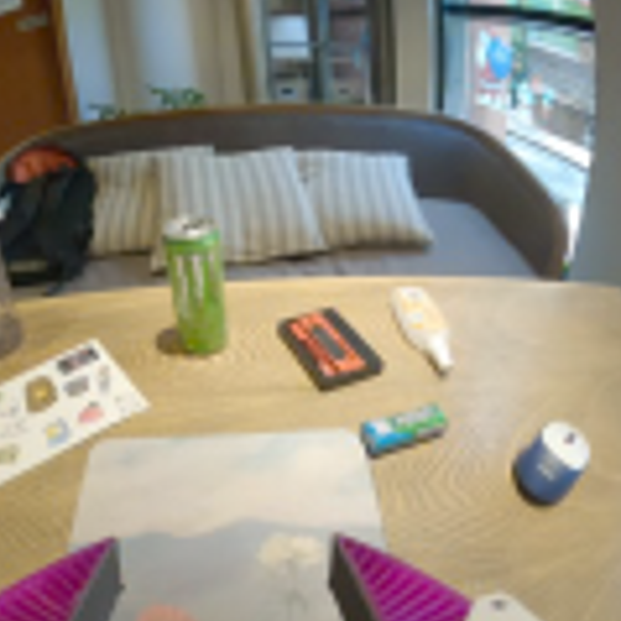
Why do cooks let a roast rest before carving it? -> So it keeps more of its juices.
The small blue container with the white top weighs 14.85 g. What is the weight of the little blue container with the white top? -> It weighs 14.85 g.
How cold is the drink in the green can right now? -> Can't tell from a photo.
How much distance separates the camera from the spot at pixel (367, 33)? Roughly is fine. Reply in plain English. -> Around 2.4 m.
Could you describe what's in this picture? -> A wooden table holds a green can, a cassette-like item, a sheet of stickers and a few other small items, with a curved sofa and striped cushions behind it.
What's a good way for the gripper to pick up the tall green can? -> Grip it gently around the middle and keep it upright, so it isn't dented or spilled.
How far is the printed sheet at (44, 420) from me, looking through this camera? Roughly is fine. Reply in plain English. -> Roughly 0.4 m from the viewpoint.
